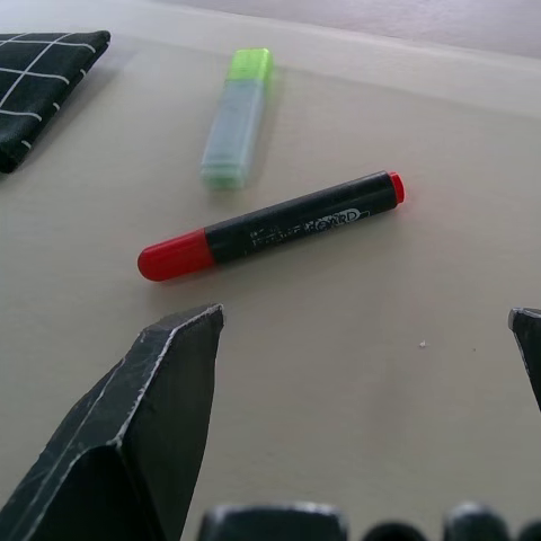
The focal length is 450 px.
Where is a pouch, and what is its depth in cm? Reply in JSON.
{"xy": [30, 89], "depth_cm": 25.6}
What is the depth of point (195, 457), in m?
0.075
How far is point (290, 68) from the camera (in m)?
0.257
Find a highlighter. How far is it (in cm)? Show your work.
Location: (237, 116)
Opposite edges: (217, 113), (259, 123)
Size in the image = √((259 - 217)² + (123 - 113)²) = 43 px
True size ≈ 2.3 cm
Distance from the camera = focal length × true size / size in the image = 450 × 2.3 / 43 = 24.1 cm
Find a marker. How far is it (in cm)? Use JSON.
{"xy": [271, 223], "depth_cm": 18.5}
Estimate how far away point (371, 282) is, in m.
0.175
